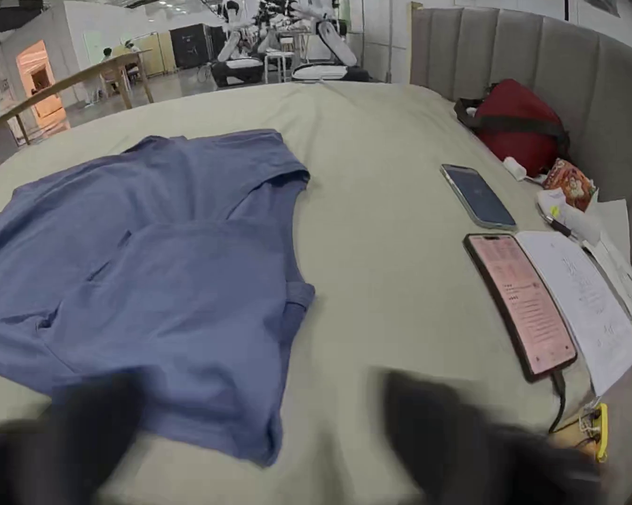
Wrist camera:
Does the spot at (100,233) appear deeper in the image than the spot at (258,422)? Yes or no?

yes

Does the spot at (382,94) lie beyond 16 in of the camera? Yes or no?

yes

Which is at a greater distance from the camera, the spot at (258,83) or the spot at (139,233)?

the spot at (258,83)

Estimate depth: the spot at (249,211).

roughly 10.6 in

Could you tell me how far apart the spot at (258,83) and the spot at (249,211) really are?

roughly 145.7 in

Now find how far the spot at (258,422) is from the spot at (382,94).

roughly 35.3 in

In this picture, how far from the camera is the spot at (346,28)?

roughly 74.1 in

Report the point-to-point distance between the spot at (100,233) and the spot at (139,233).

roughly 2.7 in

